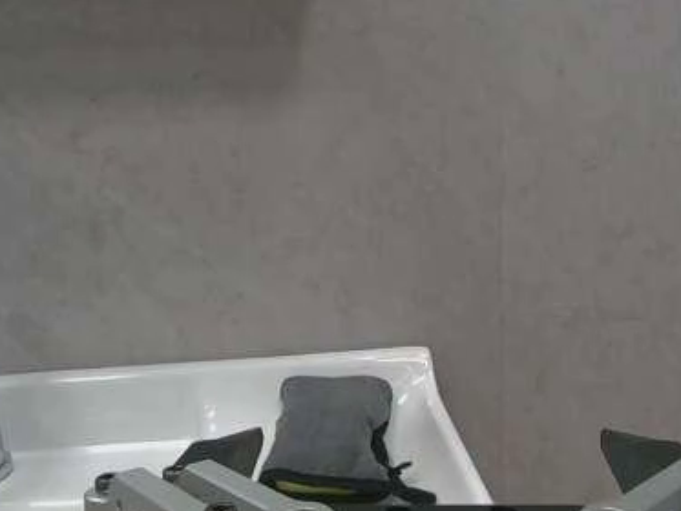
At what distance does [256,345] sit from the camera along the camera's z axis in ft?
2.283

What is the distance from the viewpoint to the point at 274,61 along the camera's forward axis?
65.1cm

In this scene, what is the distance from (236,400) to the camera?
664mm

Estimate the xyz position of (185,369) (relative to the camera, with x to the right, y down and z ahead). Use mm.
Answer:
(-143, 107, 674)

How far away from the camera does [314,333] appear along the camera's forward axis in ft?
2.289

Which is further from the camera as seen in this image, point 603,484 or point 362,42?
point 603,484

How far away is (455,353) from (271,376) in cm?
18.6

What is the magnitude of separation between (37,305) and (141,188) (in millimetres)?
146

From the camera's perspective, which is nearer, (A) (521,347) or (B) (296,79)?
(B) (296,79)

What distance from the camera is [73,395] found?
664 millimetres

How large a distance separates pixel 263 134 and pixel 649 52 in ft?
1.239

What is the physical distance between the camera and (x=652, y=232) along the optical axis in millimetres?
703

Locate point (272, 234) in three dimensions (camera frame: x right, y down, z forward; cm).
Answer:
(-6.2, -1.9, 67.8)

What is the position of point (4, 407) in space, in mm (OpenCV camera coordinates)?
(-302, 139, 662)

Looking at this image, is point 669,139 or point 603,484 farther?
point 603,484

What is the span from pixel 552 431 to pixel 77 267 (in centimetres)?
50.0

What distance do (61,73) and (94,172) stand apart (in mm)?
88

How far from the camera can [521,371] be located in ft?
2.364

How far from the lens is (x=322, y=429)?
1.868 feet

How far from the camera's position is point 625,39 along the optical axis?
0.667 metres

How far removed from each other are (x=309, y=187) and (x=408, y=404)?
221 millimetres
